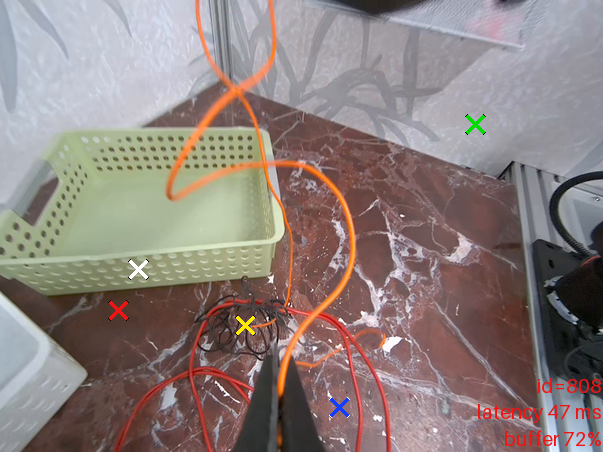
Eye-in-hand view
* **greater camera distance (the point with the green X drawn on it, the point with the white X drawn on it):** The point with the green X drawn on it.
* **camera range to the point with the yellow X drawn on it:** 291 mm.
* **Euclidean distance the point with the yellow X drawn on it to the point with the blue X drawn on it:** 125 mm.
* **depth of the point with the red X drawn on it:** 278 mm.
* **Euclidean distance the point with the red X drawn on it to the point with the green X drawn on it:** 701 mm.
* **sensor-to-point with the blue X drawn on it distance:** 257 mm.
